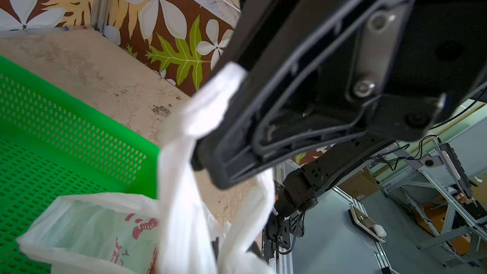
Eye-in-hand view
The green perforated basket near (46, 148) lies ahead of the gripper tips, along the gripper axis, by 21.3cm.
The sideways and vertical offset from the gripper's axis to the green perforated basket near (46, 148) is 30.9cm to the left and 6.0cm down.
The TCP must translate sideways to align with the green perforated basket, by 30.9cm to the left.
